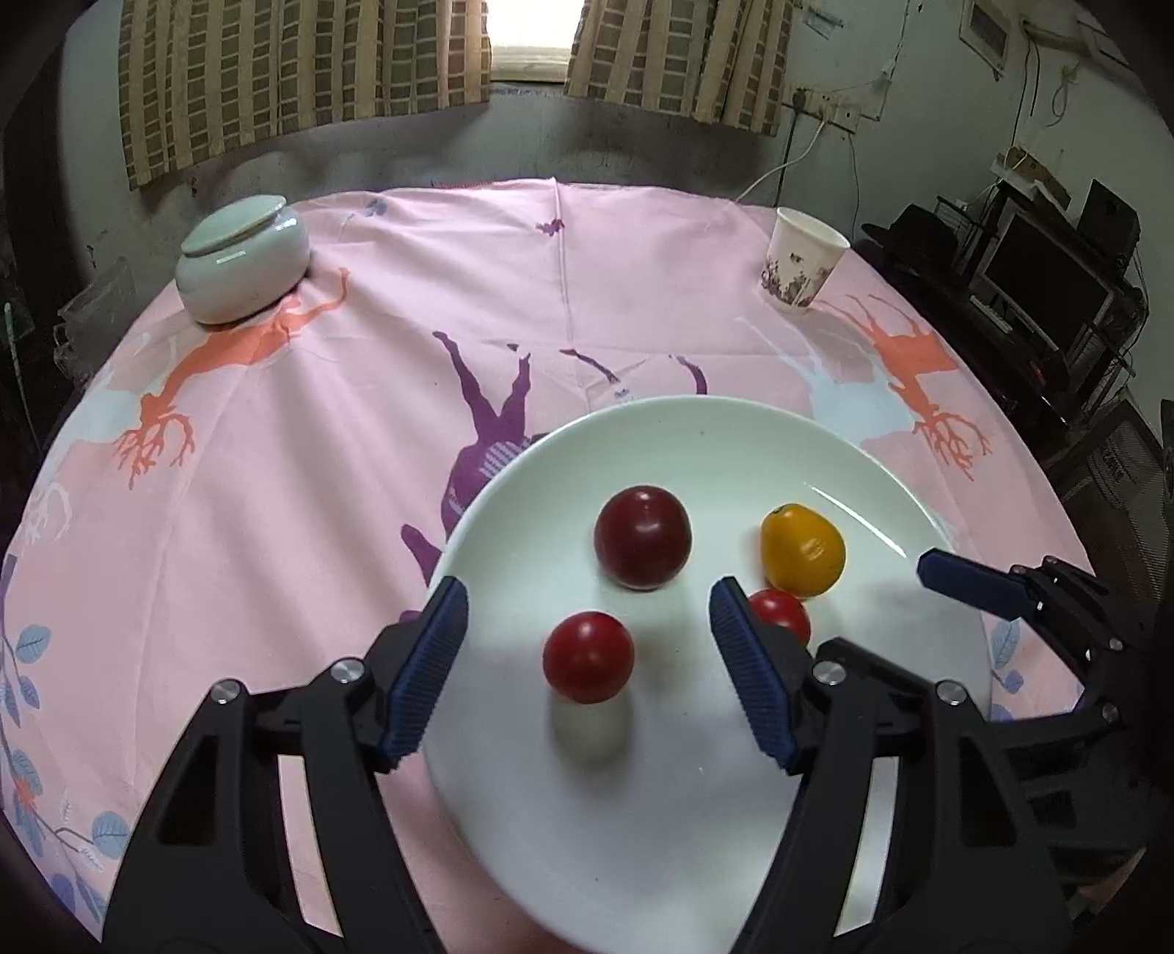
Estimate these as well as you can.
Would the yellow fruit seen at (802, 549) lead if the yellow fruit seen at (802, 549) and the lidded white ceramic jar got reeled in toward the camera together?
Yes.
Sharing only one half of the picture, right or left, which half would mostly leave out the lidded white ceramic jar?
Right.
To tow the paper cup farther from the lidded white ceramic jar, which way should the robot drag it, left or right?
Right.
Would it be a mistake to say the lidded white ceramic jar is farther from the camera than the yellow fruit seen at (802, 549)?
No.
